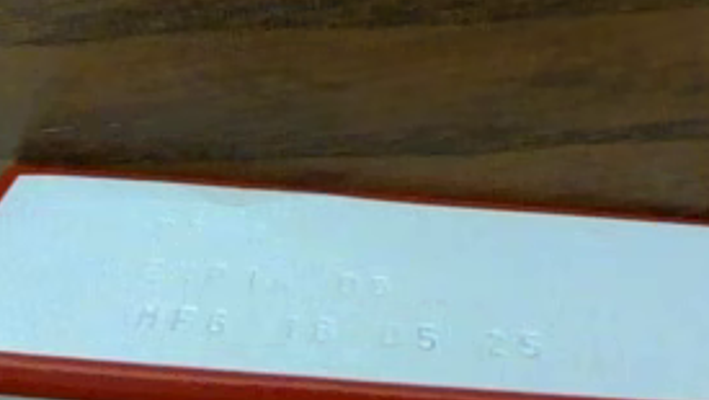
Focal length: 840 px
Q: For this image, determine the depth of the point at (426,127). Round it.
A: 8 cm
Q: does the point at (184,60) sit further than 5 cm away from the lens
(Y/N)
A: Y
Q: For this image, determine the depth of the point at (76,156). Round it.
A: 8 cm
